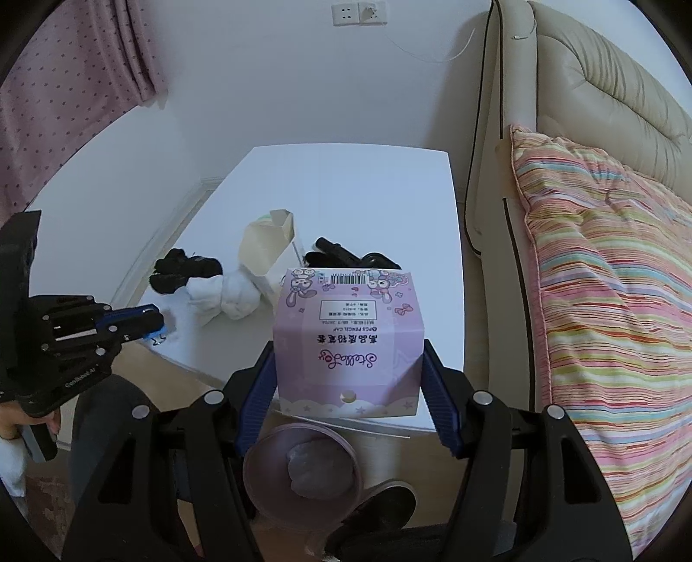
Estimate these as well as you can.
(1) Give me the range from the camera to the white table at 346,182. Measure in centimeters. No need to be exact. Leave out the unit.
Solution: 34
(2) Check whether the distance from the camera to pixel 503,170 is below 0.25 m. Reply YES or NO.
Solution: NO
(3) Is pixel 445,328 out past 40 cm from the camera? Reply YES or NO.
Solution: NO
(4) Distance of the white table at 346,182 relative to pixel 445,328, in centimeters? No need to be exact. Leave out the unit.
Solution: 23
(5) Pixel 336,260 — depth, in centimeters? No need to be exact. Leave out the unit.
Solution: 24
